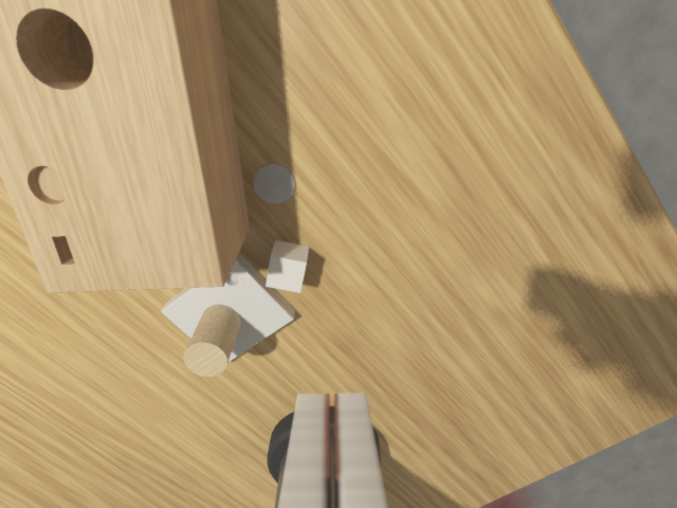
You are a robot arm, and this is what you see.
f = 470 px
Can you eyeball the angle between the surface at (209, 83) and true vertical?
0°
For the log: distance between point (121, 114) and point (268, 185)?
0.10 meters
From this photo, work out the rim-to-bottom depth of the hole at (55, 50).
0.04 meters
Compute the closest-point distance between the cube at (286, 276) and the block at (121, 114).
0.02 meters
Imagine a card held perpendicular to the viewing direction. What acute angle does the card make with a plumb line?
63°
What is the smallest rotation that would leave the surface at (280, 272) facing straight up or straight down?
0°
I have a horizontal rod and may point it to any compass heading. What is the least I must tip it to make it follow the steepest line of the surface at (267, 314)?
0°
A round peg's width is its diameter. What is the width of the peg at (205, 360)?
0.03 meters
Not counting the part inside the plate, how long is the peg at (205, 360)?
0.04 meters
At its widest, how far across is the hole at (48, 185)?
0.02 meters
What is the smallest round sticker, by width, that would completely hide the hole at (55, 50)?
0.03 meters
